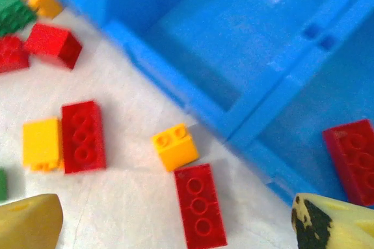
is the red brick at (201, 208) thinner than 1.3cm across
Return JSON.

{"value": false}

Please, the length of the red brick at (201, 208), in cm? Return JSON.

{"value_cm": 6.4}

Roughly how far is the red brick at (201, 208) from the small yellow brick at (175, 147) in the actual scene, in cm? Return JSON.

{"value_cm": 5.3}

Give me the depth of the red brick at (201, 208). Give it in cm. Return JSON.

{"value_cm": 20.5}

